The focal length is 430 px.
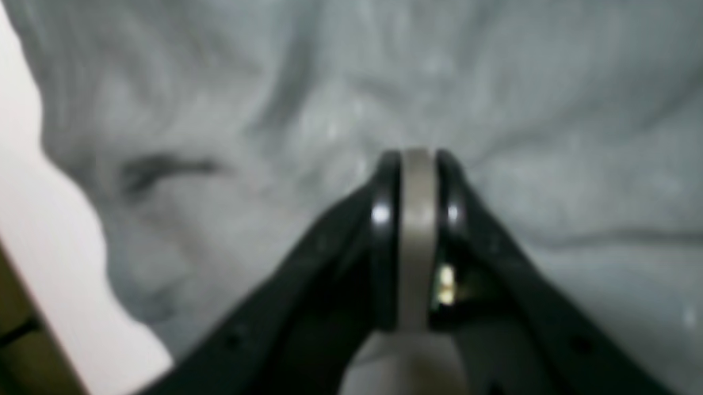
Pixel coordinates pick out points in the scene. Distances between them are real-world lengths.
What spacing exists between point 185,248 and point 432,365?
0.098 metres

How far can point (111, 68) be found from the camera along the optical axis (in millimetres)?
155

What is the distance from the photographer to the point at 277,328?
67mm

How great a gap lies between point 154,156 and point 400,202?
10.3cm

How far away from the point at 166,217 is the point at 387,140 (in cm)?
9.2

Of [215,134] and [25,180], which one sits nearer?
[215,134]

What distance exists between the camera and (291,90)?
128 mm

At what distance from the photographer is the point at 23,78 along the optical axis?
0.590 feet

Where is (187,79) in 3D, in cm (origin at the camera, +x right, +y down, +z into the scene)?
(-5.0, -3.7, 14.2)

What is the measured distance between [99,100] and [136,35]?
32 mm

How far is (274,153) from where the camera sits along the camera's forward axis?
0.139 m

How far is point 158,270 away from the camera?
0.179 meters

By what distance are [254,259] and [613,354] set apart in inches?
4.70

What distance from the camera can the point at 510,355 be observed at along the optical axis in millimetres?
68

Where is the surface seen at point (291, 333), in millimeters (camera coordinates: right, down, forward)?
(-9, 21, 67)

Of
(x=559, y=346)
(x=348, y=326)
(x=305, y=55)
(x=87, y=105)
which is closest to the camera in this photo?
(x=559, y=346)

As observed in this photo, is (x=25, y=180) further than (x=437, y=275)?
Yes

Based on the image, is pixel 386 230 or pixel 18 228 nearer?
pixel 386 230

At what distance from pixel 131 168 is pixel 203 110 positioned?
0.042 metres

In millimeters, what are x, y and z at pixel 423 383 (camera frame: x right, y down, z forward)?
(24, 60, 137)

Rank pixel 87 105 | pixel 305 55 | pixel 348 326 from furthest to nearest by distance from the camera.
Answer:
1. pixel 87 105
2. pixel 305 55
3. pixel 348 326

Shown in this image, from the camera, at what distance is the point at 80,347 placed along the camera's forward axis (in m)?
0.235

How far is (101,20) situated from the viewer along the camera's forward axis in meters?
0.151
